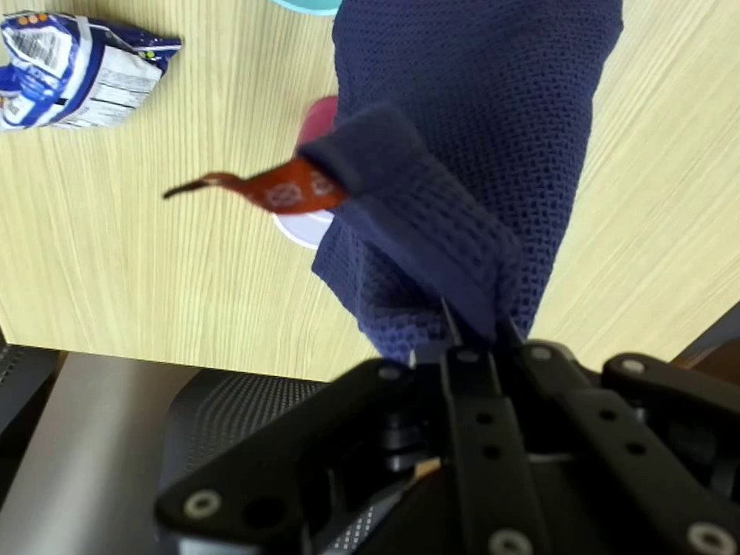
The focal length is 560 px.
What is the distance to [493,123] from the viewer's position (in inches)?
7.09

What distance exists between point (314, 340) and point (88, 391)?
1.305m

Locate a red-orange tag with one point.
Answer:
[294, 187]

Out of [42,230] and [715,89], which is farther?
[42,230]

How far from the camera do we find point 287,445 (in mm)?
99

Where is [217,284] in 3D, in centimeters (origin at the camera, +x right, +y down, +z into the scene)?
(-18.4, 0.8, 67.8)

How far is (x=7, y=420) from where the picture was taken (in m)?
0.847

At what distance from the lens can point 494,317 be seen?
5.70 inches

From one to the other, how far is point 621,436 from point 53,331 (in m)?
0.807

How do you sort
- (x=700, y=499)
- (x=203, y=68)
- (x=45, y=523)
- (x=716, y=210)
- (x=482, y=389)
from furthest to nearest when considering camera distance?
(x=45, y=523) → (x=716, y=210) → (x=203, y=68) → (x=482, y=389) → (x=700, y=499)

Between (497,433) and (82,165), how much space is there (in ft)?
1.843

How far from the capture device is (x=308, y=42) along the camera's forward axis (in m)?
0.458

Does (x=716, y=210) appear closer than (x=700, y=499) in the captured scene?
No

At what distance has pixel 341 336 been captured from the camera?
0.757m

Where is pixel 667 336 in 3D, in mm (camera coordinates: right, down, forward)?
(403, 80, 763)

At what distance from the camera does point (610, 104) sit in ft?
1.650

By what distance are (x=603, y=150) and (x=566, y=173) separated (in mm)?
404

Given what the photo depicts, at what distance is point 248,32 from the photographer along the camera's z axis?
0.451m
